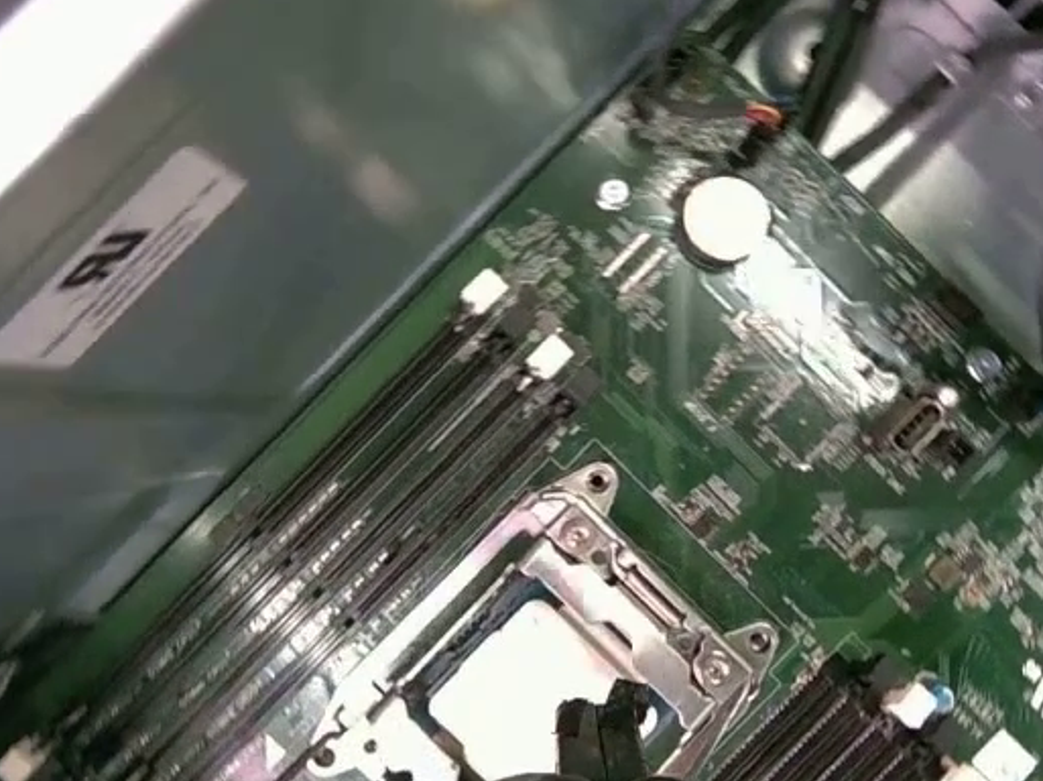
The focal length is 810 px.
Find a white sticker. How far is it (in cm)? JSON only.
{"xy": [192, 192], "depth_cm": 8.5}
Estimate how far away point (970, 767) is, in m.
0.183
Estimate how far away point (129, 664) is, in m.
0.194
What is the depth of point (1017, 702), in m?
0.201
